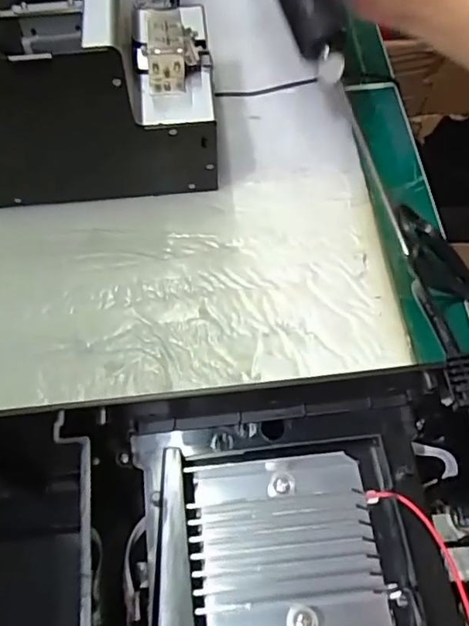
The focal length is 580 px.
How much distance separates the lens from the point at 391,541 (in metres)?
0.248

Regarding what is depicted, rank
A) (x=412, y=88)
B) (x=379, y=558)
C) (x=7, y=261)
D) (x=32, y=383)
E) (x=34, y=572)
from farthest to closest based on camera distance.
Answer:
(x=412, y=88), (x=7, y=261), (x=32, y=383), (x=34, y=572), (x=379, y=558)

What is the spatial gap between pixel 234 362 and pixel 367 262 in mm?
121

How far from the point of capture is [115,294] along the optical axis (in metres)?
0.409

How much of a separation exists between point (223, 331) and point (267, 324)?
31 millimetres

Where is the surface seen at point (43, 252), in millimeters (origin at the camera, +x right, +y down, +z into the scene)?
(-143, -46, 422)

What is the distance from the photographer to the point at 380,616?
233 mm

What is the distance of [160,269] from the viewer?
1.366 feet

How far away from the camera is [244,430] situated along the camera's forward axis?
0.267 m

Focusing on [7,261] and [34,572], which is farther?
[7,261]

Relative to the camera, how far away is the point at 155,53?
381mm

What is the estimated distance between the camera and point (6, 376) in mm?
377

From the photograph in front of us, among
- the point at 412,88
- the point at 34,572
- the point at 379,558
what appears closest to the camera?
the point at 379,558

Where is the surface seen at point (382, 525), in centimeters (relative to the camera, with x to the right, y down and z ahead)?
(6.2, 8.8, 25.0)

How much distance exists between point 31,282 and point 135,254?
78 mm

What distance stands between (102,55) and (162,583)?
27.6 cm

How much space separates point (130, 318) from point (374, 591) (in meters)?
0.233

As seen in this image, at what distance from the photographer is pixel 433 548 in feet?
0.807

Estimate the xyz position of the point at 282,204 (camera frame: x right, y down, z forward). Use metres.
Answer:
(0.037, -0.084, 0.442)

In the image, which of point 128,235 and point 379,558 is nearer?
point 379,558

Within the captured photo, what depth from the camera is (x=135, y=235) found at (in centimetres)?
43.1

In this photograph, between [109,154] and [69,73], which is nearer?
[69,73]
